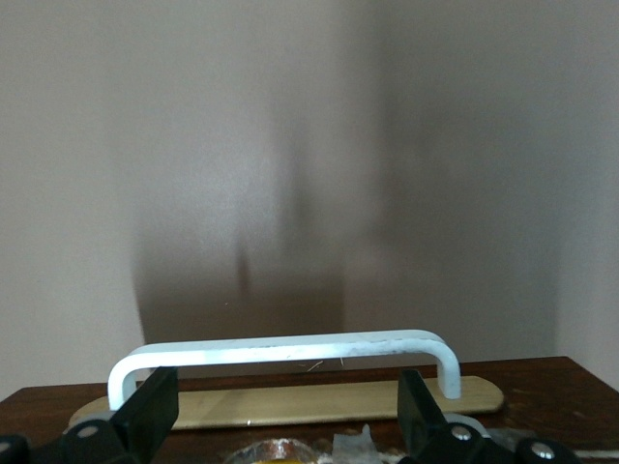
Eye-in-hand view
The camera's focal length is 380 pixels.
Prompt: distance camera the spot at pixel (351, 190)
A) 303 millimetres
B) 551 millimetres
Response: A

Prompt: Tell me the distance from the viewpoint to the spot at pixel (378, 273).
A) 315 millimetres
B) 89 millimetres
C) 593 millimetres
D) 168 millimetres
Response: A

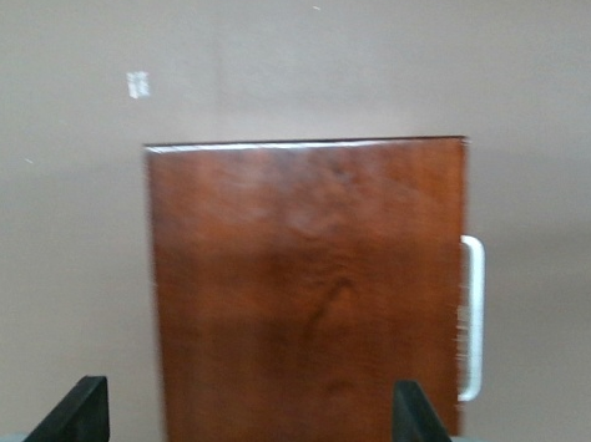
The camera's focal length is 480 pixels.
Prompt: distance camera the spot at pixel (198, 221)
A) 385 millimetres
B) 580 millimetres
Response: A

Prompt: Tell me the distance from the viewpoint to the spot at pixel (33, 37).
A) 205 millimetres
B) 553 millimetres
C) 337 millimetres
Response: B

